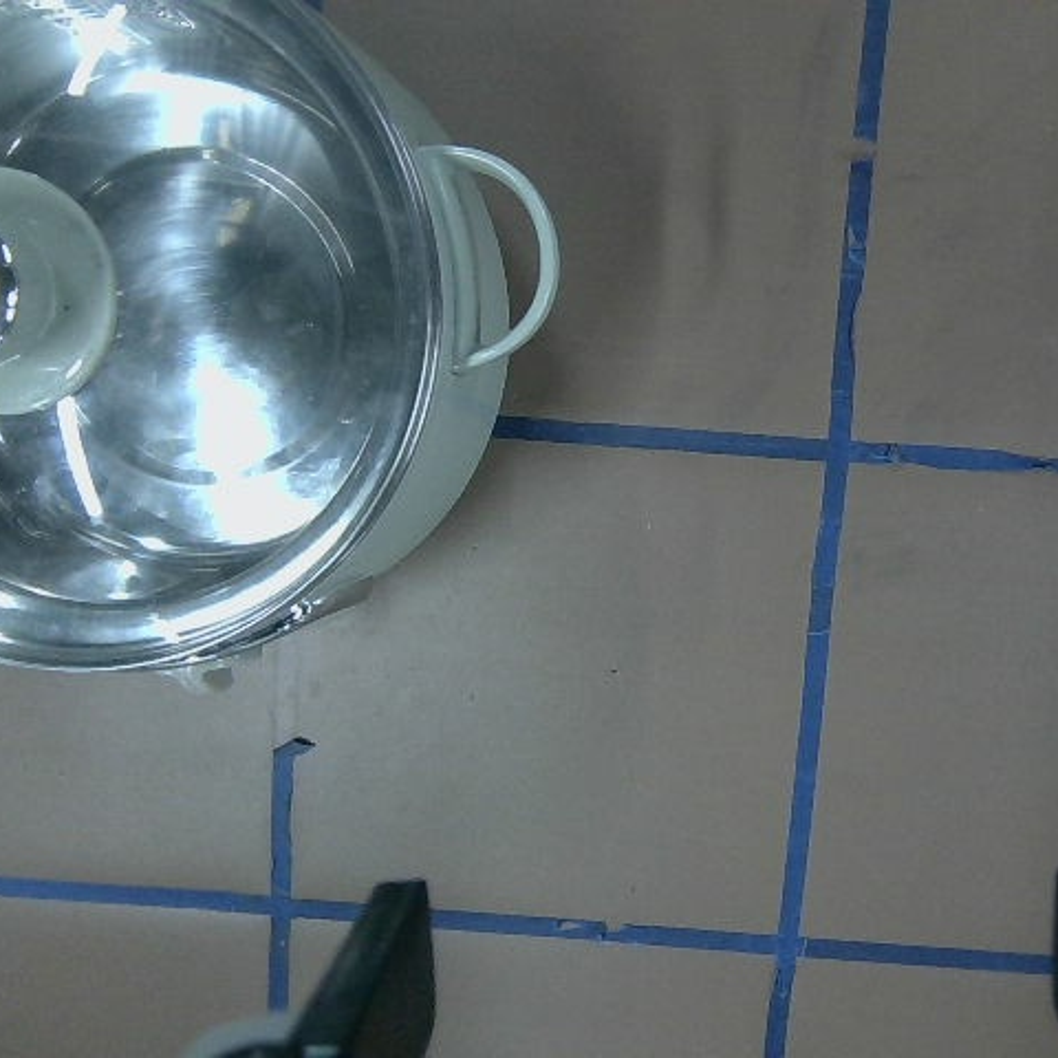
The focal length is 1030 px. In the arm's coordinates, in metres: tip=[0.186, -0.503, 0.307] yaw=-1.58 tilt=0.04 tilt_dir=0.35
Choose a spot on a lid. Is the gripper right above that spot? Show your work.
Lid: pixel (197, 274)
Going straight down, the gripper lands at: (698, 608)
Offset right in the image ≈ -0.170 m
Offset up in the image ≈ 0.134 m
Image right, in the arm's axes = (cos(yaw), sin(yaw)) = (cos(-1.58), sin(-1.58)) = (-0.009, -1.000)
Image up, in the arm's axes = (-sin(yaw), cos(yaw)) = (1.000, -0.009)
Move = offset right · image right + offset up · image up = -0.170 · (-0.009, -1.000) + 0.134 · (1.000, -0.009) = (0.136, 0.169) m
Goal = tip + move = (0.186, -0.503) + (0.136, 0.169) = (0.322, -0.334) m
Length of the move = √(0.136² + 0.169²) = 0.217 m
Lined up (within 0.02 m)? 0.217 ≥ 0.02, so no
